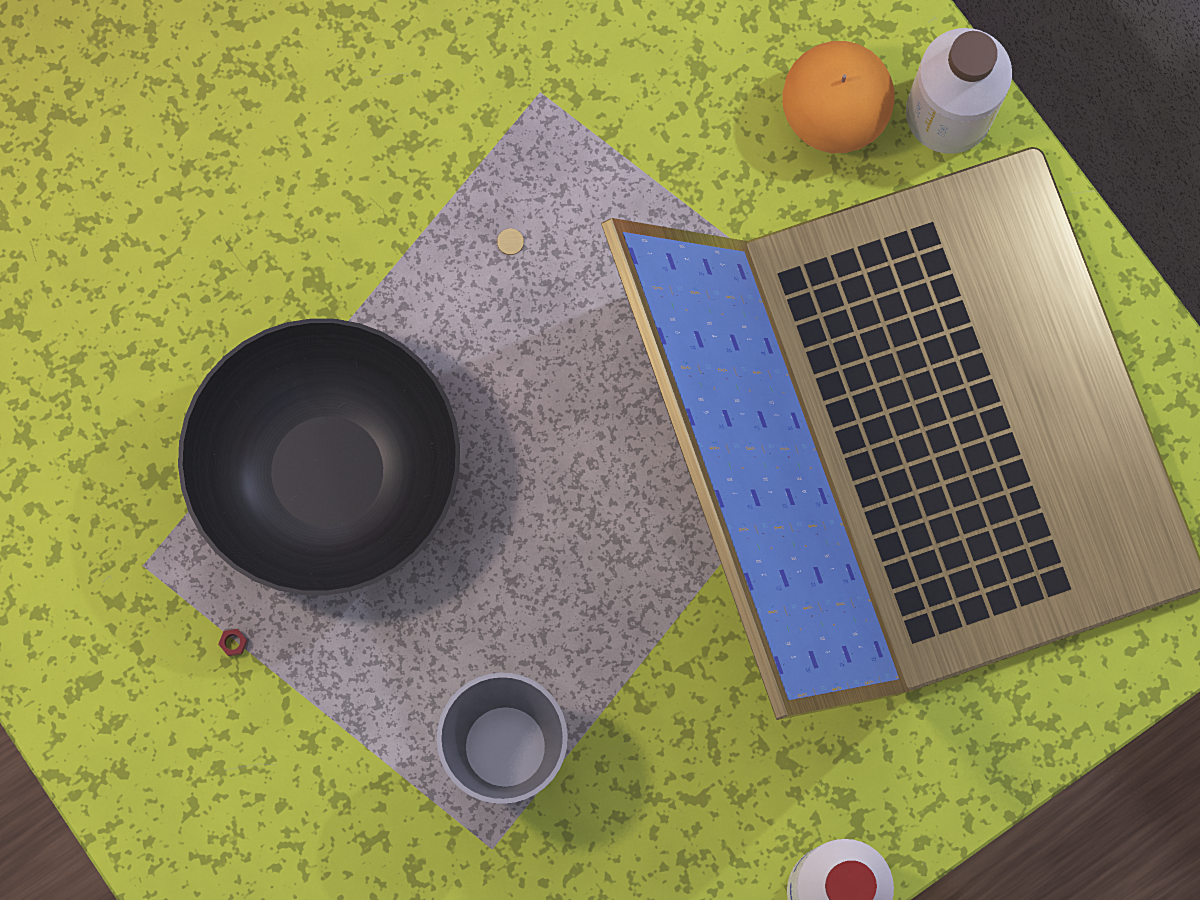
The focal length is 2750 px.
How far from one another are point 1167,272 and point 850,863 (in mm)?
839

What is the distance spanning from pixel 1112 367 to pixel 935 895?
2.543 feet

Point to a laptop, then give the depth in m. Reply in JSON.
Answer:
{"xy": [908, 433], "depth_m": 1.821}

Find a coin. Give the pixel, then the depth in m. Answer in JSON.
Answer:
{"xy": [510, 241], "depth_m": 1.855}

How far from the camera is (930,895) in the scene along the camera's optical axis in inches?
96.78

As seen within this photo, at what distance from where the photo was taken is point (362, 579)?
176.7 centimetres

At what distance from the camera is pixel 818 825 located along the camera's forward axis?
1.786 m

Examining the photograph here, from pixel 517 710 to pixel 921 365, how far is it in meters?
0.352

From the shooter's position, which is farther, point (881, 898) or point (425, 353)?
point (425, 353)

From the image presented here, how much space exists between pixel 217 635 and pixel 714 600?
1.074ft

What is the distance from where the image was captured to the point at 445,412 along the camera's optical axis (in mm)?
1779

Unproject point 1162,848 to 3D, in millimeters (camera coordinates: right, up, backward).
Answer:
(504, -357, -2467)

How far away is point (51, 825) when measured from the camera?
2466 millimetres

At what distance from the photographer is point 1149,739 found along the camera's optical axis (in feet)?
8.153

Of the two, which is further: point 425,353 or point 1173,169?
point 1173,169

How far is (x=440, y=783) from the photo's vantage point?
1.789 meters

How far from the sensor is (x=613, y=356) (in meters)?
1.842

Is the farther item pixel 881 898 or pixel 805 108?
pixel 805 108

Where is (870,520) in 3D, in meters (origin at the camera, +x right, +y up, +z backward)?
(0.178, -0.046, -1.810)
